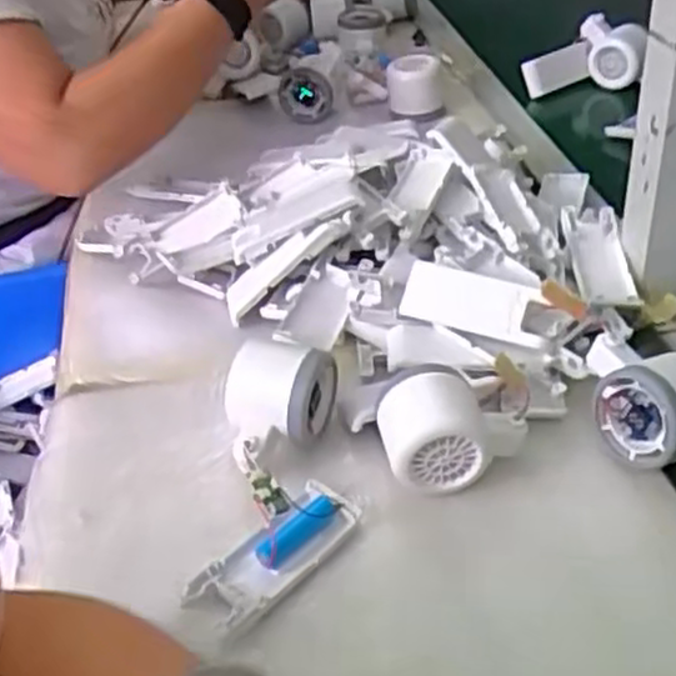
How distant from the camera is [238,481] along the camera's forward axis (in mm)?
525

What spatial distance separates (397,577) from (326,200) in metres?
0.284

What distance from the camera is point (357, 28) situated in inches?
40.56

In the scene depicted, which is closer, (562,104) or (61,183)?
(61,183)

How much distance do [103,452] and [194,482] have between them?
0.228 feet

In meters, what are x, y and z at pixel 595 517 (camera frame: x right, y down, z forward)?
(0.141, 0.098, 0.498)

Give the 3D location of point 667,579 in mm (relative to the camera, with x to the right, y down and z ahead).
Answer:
(168, 123, 465)

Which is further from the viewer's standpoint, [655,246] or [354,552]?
[655,246]

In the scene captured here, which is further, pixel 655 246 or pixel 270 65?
pixel 270 65

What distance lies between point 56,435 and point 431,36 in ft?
2.526

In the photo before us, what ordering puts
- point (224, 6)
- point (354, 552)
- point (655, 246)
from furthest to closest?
point (224, 6), point (655, 246), point (354, 552)

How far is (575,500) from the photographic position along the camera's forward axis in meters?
0.508

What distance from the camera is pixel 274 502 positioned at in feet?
1.599

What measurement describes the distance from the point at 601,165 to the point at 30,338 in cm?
57.5

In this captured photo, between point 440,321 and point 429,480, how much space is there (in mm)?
126

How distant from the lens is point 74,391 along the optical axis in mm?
598

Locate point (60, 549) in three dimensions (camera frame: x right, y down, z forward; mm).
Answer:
(-155, 118, 502)

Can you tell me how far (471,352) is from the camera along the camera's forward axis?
1.904 feet

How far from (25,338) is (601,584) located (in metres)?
0.595

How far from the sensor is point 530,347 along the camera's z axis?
56.8cm

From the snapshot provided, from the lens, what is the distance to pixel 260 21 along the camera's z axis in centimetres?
110.8

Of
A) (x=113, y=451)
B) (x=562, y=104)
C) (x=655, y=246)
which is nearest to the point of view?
(x=113, y=451)

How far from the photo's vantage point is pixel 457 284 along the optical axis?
1.958 feet
